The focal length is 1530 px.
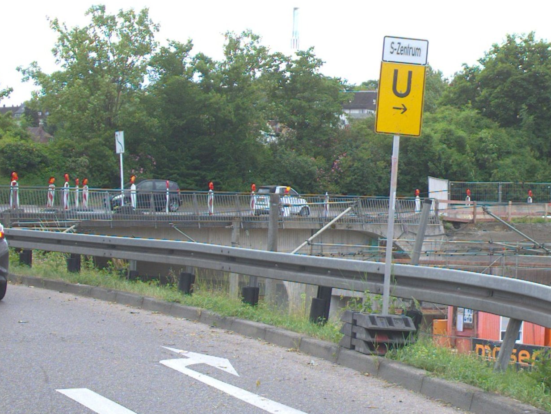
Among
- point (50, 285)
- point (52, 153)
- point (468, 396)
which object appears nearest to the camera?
point (468, 396)

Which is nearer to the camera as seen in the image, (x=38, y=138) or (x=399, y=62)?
(x=399, y=62)

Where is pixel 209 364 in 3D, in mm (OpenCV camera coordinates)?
(-574, 1360, 13324)

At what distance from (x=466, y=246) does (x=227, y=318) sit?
179 feet

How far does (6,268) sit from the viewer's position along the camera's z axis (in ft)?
62.4

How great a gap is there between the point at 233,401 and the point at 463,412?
1656 mm

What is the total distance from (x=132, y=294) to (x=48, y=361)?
21.1 ft

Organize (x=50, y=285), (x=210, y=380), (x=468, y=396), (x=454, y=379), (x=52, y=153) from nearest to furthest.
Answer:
(x=468, y=396)
(x=454, y=379)
(x=210, y=380)
(x=50, y=285)
(x=52, y=153)

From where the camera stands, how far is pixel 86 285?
850 inches

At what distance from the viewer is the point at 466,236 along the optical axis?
70.7 m

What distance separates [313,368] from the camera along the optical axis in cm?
1303

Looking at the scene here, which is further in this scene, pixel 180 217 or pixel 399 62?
pixel 180 217

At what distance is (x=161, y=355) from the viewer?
1415 centimetres

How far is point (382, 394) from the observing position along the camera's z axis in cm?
1152

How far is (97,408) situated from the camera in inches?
423

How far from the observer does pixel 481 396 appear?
1044 centimetres

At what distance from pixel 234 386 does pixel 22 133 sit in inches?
2677

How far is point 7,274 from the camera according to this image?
1888 cm

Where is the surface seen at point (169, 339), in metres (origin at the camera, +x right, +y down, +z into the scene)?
(-1.08, 1.33, 15.51)

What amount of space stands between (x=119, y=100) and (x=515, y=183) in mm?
20913

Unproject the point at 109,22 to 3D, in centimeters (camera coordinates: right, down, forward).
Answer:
(-862, -952, 8002)

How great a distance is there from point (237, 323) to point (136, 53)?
64.1 metres

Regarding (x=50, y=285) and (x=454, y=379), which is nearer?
(x=454, y=379)
